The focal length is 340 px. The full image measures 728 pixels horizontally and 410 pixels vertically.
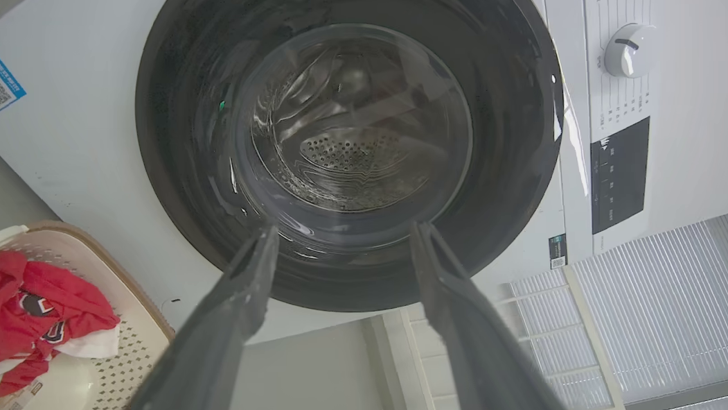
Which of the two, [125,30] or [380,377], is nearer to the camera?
[125,30]

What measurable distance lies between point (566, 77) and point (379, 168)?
25.6 centimetres

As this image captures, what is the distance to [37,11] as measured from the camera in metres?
0.344

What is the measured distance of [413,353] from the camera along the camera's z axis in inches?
73.88

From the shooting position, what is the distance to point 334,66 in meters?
0.419

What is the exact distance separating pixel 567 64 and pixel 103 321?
0.651 m

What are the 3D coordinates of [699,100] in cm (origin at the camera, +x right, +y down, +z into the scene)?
(44.0, -13.7, 44.4)

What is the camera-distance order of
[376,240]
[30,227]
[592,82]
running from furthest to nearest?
[376,240], [592,82], [30,227]

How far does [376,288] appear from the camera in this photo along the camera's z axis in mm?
517

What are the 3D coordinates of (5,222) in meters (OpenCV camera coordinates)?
(-0.503, 0.024, 0.436)

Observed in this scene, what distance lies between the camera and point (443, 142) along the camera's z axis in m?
0.451

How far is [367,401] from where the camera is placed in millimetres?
1480

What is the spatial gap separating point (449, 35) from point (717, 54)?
35.5 centimetres

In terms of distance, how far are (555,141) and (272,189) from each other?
1.237 ft

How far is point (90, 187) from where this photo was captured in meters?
0.461

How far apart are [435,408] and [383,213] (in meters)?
1.643

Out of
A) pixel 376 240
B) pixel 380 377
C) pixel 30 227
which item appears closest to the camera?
pixel 30 227

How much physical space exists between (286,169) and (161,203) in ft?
0.575

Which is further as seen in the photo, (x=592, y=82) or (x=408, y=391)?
(x=408, y=391)

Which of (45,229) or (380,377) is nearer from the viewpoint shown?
(45,229)

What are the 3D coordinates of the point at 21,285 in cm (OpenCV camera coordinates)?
(-36.8, 8.6, 33.4)

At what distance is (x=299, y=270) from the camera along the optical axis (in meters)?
0.508

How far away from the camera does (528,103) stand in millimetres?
376
